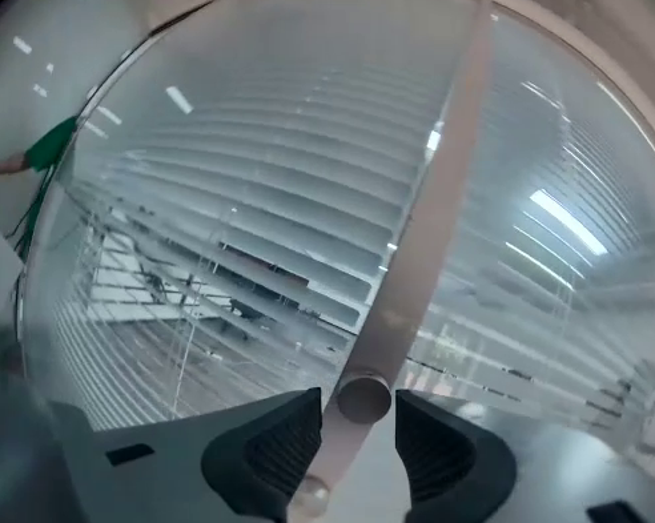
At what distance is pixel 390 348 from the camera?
3.96 inches

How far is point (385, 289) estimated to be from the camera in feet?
0.351

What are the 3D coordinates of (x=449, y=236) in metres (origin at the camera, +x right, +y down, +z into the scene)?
(0.072, -0.017, 0.108)

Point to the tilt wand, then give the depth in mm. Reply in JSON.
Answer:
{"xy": [365, 399], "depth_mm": 89}

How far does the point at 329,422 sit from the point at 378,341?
56 mm

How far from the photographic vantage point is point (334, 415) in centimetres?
9.3

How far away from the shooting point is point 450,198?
0.113 meters

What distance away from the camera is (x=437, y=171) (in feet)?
0.387

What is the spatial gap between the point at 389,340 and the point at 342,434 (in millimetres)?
63

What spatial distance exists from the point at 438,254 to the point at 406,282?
26mm

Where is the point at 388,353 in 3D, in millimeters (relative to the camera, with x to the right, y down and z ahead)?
(33, 51, 100)

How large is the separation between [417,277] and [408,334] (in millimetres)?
33

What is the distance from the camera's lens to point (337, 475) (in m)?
0.084

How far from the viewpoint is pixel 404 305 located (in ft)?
0.340

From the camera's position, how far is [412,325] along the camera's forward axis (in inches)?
3.97
